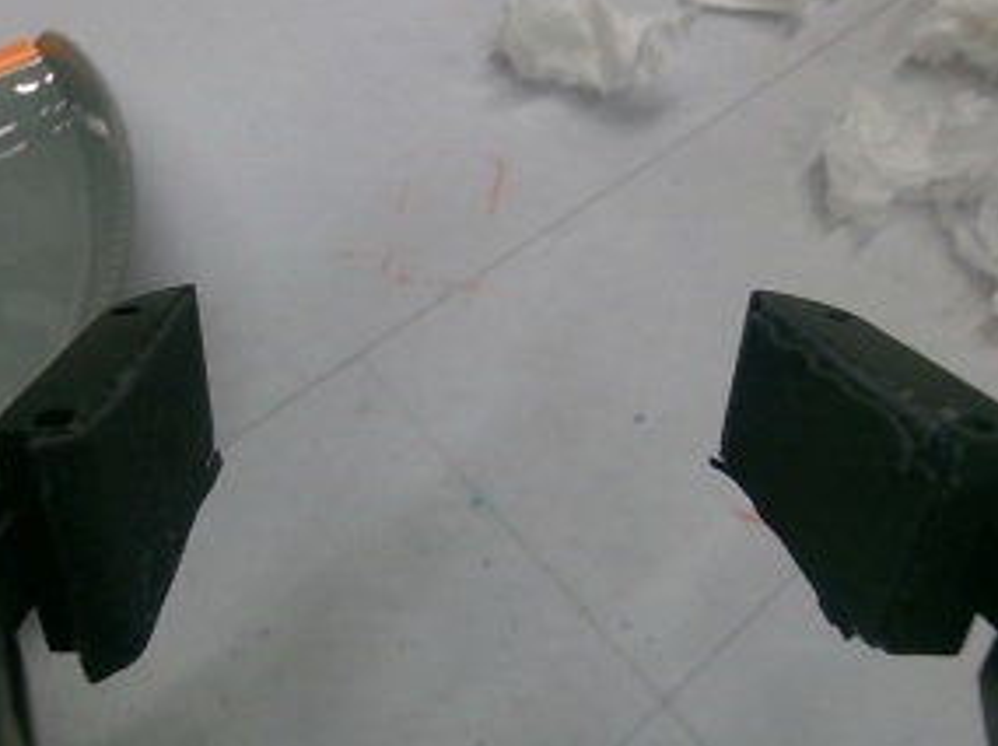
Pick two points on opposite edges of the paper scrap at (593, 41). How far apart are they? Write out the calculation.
Actual span ≈ 4.5 cm
Endpoints: (501, 23), (663, 55)
Span in pixels = √((663 − 501)² + (55 − 23)²) = 165 px
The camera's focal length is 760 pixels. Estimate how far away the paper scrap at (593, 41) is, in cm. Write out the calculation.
Depth = focal length × actual span / span in pixels = 760 × 4.5 / 165 = 20.7 cm
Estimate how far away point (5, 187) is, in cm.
18.6
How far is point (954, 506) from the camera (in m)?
0.072
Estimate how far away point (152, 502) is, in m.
0.087
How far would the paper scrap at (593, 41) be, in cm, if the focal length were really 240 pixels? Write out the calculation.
Depth = focal length × actual span / span in pixels = 240 × 4.5 / 165 = 6.5 cm
